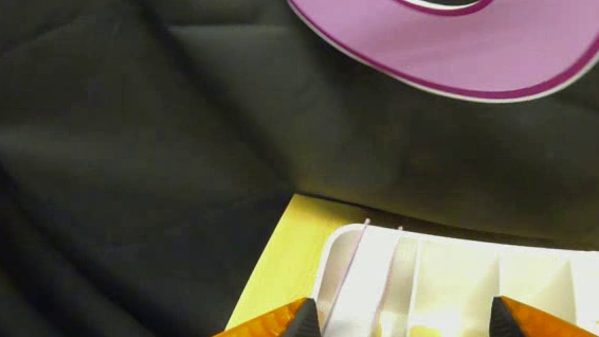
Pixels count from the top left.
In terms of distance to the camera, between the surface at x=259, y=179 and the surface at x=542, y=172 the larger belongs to the surface at x=259, y=179.
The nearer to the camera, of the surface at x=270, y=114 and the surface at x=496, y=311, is the surface at x=496, y=311.
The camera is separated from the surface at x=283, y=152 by 42.5 centimetres.
